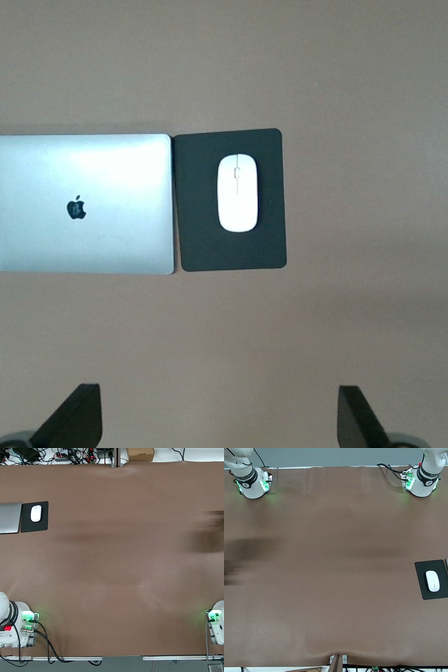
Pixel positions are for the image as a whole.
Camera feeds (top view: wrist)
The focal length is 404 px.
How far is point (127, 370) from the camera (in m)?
0.662
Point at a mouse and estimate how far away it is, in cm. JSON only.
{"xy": [238, 192], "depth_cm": 58.9}
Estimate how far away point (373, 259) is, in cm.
60.9
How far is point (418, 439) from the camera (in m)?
0.649
